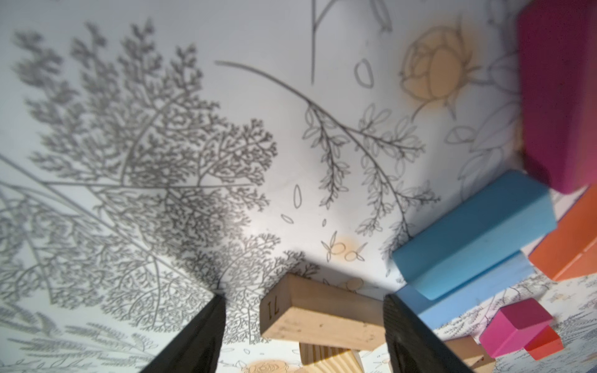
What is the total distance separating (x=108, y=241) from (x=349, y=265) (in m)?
0.09

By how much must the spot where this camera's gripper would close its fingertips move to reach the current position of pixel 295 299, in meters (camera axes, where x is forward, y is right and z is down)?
(-0.010, -0.002, -0.007)

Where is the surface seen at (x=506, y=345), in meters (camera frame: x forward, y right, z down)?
(0.168, 0.165, 0.121)

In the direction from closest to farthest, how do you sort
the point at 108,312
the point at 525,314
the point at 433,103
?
the point at 433,103 → the point at 108,312 → the point at 525,314

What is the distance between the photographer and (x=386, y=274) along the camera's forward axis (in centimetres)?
10.5

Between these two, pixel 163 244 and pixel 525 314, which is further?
pixel 525 314

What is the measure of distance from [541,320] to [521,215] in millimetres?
149

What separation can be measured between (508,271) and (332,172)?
0.316 feet

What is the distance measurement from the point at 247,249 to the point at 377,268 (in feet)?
0.20

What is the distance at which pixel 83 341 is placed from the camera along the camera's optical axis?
3.67 inches

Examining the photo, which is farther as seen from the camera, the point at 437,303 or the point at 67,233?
the point at 437,303

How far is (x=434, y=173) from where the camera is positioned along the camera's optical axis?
7.4 cm

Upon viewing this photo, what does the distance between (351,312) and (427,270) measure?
3.9 centimetres

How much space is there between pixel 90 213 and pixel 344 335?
110 mm

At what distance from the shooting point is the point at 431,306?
10.1 cm

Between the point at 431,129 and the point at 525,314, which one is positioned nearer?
the point at 431,129

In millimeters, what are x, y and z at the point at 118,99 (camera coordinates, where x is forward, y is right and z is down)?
(47, -41, -18)

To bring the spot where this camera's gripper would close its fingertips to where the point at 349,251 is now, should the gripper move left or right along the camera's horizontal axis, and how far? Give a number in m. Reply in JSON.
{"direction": "right", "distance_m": 0.020}

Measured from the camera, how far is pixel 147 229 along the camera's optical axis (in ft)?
0.22

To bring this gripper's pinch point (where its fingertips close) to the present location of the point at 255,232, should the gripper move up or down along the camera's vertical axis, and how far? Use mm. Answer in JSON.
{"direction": "up", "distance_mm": 35}

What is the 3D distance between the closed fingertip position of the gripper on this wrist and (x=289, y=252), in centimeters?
2.8

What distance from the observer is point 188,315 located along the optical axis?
97mm

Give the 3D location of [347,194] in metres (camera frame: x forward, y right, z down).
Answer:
(0.073, 0.016, 0.003)

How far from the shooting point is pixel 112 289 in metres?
0.08

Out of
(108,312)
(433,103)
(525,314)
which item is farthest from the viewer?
(525,314)

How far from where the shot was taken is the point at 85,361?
0.10m

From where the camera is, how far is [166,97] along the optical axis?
4.9 cm
